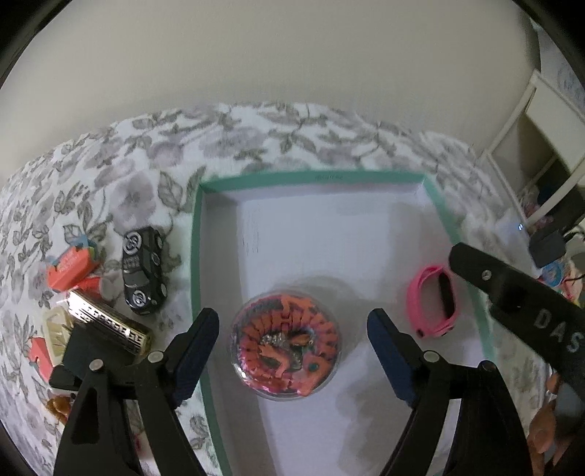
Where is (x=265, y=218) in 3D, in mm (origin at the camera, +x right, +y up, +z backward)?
(-22, 29, -192)

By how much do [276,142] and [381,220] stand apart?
0.147m

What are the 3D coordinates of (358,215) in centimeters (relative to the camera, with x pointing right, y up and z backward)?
(6.3, 3.3, -20.2)

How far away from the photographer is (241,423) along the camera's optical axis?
0.394ft

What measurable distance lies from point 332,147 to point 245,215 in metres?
0.142

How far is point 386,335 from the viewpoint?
0.086 m

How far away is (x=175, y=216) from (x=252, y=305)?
4.65 inches

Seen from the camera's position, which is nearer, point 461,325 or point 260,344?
point 260,344

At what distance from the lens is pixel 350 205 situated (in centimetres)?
20.6

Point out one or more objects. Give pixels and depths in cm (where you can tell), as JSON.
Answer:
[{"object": "plain cream wall", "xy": [274, 55]}, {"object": "shallow box", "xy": [195, 264], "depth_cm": 14.4}, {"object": "white bedspread", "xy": [153, 171], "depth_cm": 20.8}, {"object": "round clear disc", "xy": [287, 347]}, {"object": "dark box", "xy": [548, 245]}, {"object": "metal harmonica", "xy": [109, 322], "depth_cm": 11.9}]

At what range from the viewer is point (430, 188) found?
0.660ft

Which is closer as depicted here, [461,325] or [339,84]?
[461,325]

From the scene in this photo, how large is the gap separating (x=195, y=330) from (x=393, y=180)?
218 mm

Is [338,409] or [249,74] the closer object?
[338,409]

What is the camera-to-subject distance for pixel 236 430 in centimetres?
11.7

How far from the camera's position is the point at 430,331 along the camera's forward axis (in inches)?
5.78

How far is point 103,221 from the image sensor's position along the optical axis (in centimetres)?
17.7

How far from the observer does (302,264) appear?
177mm
